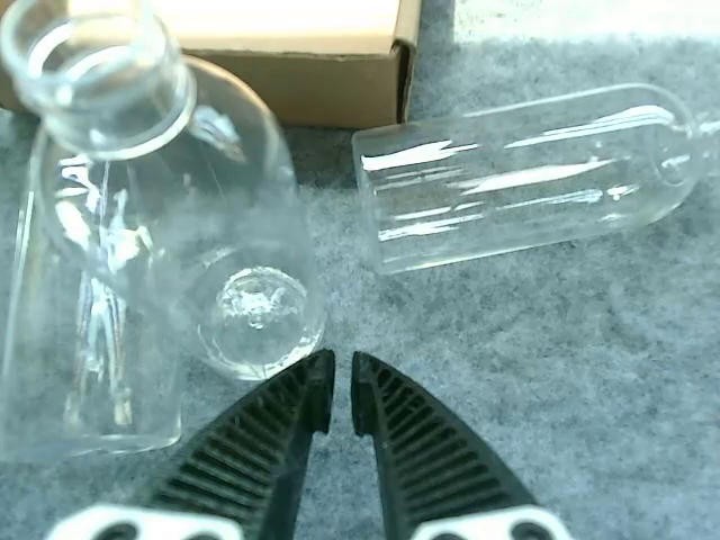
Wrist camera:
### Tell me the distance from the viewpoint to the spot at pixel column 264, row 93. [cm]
Around 16.4 centimeters.

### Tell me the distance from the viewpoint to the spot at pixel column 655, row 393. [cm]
Around 14.7 centimeters.

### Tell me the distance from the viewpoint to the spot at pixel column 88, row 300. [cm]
Around 16.6 centimeters.

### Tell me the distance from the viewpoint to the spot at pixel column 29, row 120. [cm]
Around 19.0 centimeters.

